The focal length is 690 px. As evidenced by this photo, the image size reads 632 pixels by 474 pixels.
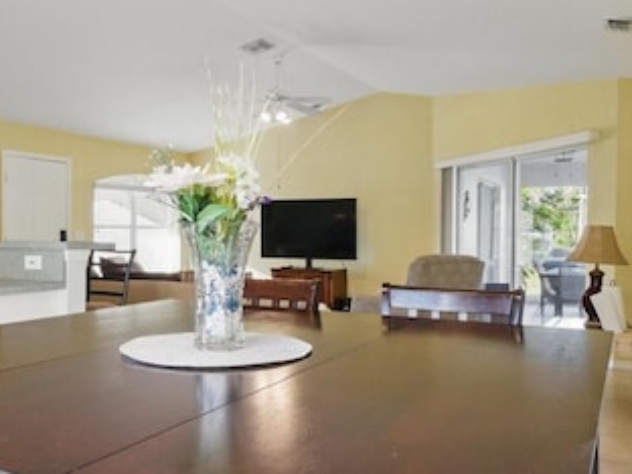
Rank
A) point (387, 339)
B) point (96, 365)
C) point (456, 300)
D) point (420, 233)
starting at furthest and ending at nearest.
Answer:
point (420, 233) → point (456, 300) → point (387, 339) → point (96, 365)

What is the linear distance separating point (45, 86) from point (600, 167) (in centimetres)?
471

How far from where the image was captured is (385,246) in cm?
770

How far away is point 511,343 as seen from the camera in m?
1.81

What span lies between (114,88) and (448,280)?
11.2 feet

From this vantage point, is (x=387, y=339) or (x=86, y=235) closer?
(x=387, y=339)

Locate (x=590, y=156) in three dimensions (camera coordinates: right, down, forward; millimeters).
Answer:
(2237, -658, 5768)

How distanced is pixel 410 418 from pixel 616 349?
3.73 metres

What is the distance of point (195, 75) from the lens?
6120mm

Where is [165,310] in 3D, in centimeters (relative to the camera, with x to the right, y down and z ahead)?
(-53, 26, 237)

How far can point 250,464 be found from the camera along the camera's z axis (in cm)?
84

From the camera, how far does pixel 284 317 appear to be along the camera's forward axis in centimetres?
228

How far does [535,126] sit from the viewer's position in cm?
614

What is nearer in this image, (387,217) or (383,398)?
(383,398)

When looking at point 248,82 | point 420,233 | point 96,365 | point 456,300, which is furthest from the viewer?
point 420,233

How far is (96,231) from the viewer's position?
8.00 m

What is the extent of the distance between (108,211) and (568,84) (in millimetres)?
5305

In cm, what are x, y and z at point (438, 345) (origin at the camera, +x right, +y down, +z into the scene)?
(31, 27, 176)

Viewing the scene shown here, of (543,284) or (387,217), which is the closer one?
(543,284)

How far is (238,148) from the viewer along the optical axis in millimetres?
1765

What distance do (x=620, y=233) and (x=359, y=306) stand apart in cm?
258

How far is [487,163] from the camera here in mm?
6858

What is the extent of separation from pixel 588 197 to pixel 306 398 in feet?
16.8
